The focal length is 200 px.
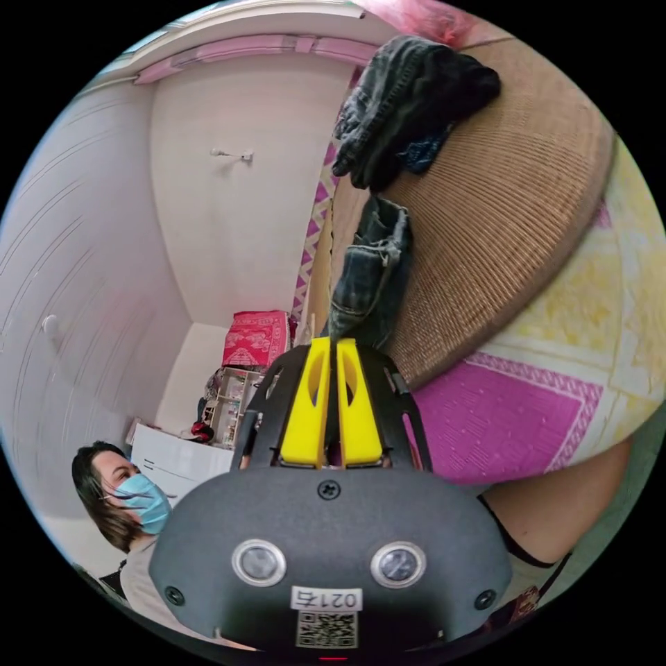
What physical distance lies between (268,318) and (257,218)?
139.9 centimetres

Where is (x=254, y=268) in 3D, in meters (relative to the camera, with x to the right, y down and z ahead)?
(-0.956, -0.845, 2.161)

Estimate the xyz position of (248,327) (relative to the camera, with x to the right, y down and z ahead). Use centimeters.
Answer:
(-123.7, -17.3, 267.5)

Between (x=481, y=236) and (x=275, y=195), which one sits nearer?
(x=481, y=236)

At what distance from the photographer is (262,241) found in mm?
1871

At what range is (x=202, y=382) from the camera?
2550mm

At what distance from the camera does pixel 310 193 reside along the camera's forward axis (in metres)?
1.474

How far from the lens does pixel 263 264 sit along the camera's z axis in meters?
2.125

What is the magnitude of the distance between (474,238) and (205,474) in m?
2.582

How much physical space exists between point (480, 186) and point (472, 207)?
0.99 inches

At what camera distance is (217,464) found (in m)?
1.649

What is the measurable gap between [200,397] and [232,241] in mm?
2189

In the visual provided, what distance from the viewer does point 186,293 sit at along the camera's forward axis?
2.433m

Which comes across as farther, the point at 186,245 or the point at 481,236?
the point at 186,245

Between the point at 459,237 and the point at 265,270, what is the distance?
7.749 feet

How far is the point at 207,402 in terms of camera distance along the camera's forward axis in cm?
229.8

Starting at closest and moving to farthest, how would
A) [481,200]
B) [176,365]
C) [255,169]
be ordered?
[481,200], [255,169], [176,365]

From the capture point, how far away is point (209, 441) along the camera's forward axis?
200.6 centimetres

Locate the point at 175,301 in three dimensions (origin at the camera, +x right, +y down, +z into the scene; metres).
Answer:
(-2.385, -0.561, 2.346)

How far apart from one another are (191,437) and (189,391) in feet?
2.975

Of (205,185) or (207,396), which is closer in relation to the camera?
(205,185)

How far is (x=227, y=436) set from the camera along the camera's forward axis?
2203 mm

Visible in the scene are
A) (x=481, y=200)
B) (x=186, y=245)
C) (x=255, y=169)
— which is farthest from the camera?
(x=186, y=245)
